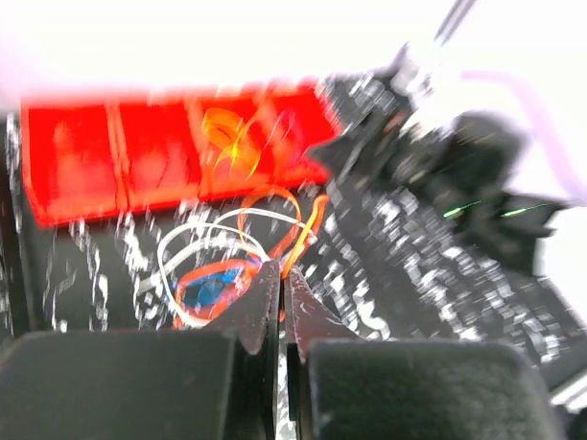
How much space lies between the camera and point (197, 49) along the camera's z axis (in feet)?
2.114

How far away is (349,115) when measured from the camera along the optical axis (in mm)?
809

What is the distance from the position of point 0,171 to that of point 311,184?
495 millimetres

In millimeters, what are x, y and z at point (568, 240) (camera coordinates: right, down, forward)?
(250, 18, 338)

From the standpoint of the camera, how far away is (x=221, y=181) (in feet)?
1.937

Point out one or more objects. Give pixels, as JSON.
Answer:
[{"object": "orange cable", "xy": [302, 230]}, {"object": "blue cable", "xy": [212, 290]}]

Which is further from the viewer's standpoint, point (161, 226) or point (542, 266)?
point (161, 226)

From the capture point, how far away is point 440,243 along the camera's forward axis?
70.2 cm

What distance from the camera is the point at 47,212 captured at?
0.505 meters

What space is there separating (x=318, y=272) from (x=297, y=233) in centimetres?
7.6

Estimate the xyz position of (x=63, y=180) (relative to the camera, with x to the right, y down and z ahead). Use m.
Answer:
(-0.356, -0.061, 0.571)

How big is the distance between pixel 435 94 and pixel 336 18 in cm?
37.1

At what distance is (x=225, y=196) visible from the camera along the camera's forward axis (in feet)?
2.033

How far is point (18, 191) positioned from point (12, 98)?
6.22 inches

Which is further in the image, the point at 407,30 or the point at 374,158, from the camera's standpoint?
the point at 407,30

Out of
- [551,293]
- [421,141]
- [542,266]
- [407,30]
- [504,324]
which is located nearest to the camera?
[542,266]

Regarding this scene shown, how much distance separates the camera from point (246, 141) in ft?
2.230

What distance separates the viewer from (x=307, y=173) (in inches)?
25.73
